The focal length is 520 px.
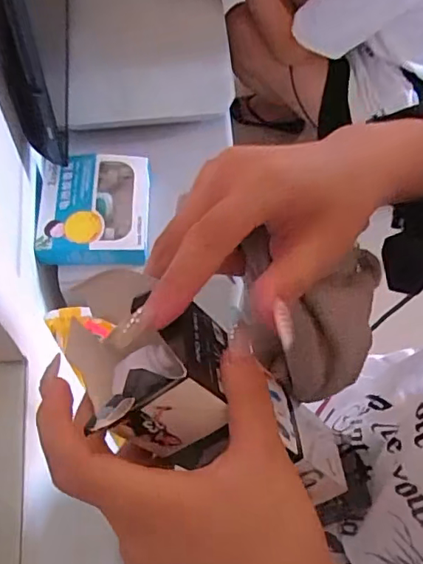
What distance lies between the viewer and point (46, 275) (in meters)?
1.031

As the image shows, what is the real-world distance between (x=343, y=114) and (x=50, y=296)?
973 mm

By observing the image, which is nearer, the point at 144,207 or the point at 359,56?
the point at 144,207

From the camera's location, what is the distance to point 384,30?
132.6 cm

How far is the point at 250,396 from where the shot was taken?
0.202 metres

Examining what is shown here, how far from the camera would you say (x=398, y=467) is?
273mm

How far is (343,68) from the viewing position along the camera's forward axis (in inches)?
55.30

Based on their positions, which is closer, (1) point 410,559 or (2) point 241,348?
(2) point 241,348

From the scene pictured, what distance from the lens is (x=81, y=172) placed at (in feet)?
3.525

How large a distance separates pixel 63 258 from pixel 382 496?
841mm

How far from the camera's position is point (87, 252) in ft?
3.300

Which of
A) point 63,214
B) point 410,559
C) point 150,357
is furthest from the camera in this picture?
point 63,214

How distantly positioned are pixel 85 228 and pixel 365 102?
869 mm

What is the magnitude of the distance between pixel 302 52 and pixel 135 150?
1.516ft

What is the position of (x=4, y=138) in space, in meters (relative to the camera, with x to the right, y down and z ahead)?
(-0.382, -0.251, 0.988)

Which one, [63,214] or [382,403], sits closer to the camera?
[382,403]

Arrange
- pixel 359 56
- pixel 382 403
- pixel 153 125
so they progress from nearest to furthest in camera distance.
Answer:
pixel 382 403
pixel 153 125
pixel 359 56

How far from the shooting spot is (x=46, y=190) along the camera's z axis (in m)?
1.065

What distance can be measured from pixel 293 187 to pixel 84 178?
904 mm

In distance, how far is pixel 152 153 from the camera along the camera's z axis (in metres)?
1.228

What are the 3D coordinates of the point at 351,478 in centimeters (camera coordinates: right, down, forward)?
(9.1, 12.9, 32.7)

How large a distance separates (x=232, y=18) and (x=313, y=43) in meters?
0.234

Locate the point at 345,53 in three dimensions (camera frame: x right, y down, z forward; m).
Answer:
(0.296, -0.501, 1.365)
